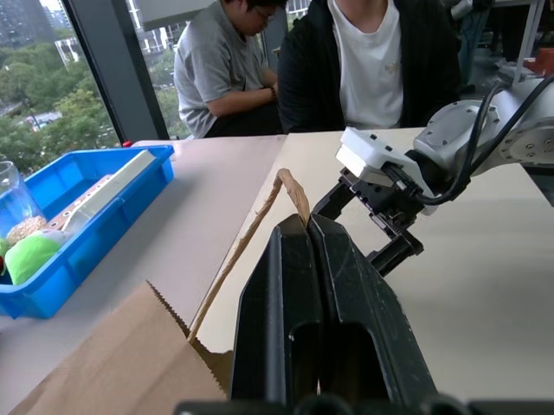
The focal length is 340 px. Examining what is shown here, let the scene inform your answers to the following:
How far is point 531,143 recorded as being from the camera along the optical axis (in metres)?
0.255

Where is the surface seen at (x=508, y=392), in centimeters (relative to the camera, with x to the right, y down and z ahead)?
(16.6, 12.8, 23.8)

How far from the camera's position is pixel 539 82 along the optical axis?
0.830 feet

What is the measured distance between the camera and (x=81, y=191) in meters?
0.619

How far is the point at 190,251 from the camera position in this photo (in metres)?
0.444

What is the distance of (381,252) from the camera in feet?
0.870

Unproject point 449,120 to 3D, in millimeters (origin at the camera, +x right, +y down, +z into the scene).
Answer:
(146, -75, 282)

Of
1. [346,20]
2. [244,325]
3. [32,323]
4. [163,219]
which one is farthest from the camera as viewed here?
[346,20]

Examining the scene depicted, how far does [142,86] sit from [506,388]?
3.950 ft

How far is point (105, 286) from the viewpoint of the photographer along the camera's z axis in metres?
0.415

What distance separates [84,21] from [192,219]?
37.58 inches

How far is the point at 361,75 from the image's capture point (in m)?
0.865

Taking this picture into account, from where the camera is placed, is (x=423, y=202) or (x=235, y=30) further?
(x=235, y=30)

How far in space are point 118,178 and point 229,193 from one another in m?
0.167

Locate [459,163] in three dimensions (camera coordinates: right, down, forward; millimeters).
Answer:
(146, -37, 268)

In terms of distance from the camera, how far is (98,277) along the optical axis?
42.9cm

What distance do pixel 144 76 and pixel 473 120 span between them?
43.70 inches

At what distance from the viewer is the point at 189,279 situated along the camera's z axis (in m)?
0.400

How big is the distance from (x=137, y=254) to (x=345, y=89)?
670 mm

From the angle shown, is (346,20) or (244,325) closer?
(244,325)

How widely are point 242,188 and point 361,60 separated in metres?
0.531

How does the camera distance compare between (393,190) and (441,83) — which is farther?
(441,83)

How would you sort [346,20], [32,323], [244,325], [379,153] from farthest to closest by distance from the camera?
1. [346,20]
2. [32,323]
3. [379,153]
4. [244,325]
